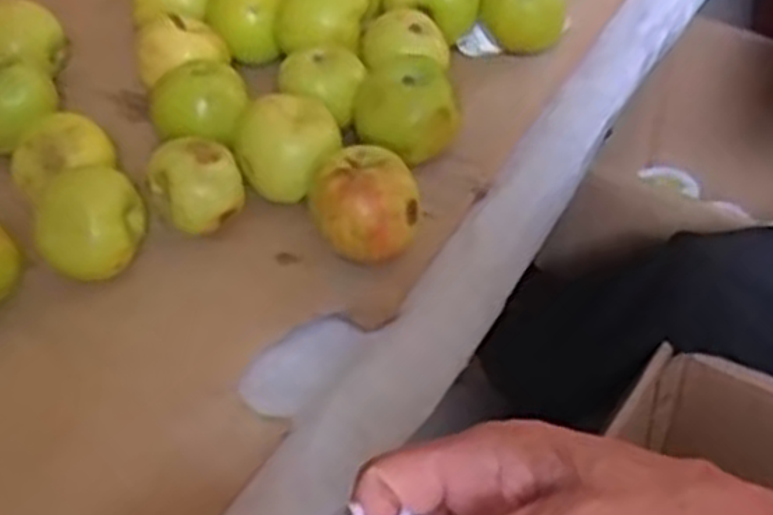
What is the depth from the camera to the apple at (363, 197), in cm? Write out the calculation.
Edges: (363, 145), (363, 264)
Real size across the line of sight: about 6.6 cm
Size in pixels = 264 - 145 = 119 px
Focal length: about 1050 px
Distance = focal length * real size / size in pixels = 1050 * 6.6 / 119 = 58.2 cm
